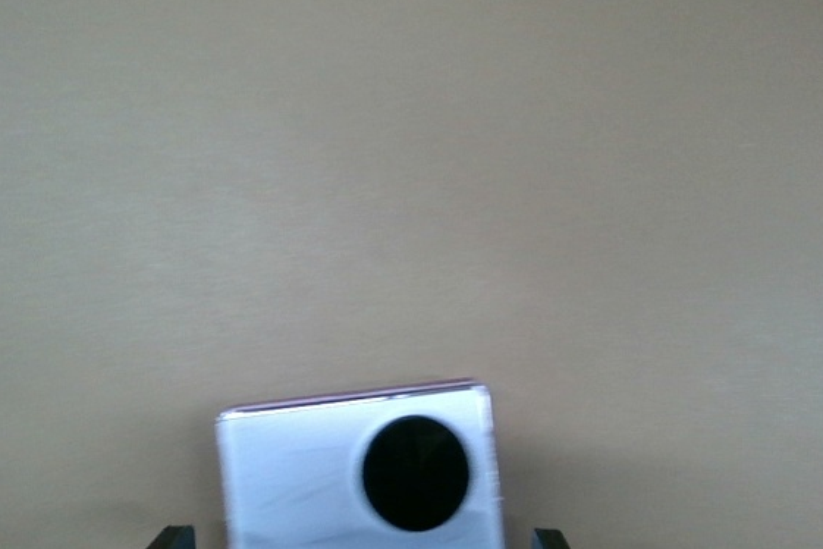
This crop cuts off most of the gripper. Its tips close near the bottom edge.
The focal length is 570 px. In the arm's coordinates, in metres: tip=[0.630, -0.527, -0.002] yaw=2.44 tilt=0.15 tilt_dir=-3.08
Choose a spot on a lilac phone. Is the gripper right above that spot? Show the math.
Lilac phone: pixel (367, 533)
Spot straight below the gripper: (365, 541)
Gap right in the picture: about 0.000 m
Gap up in the picture: about 0.006 m
Picture right, in the arm's axes = (cos(yaw), sin(yaw)) = (cos(2.44), sin(2.44)) = (-0.764, 0.645)
Picture up, in the arm's axes = (-sin(yaw), cos(yaw)) = (-0.645, -0.764)
Move = gap right * picture right + gap up * picture up = 0.000 * (-0.764, 0.645) + 0.006 * (-0.645, -0.764) = (-0.004, -0.005) m
Target = tip + move = (0.630, -0.527) + (-0.004, -0.005) = (0.626, -0.532) m
Distance to move = sqrt((-0.004)^2 + (-0.005)^2) = 0.006 m
Lined up (within 0.02 m)? 0.006 < 0.02, so yes
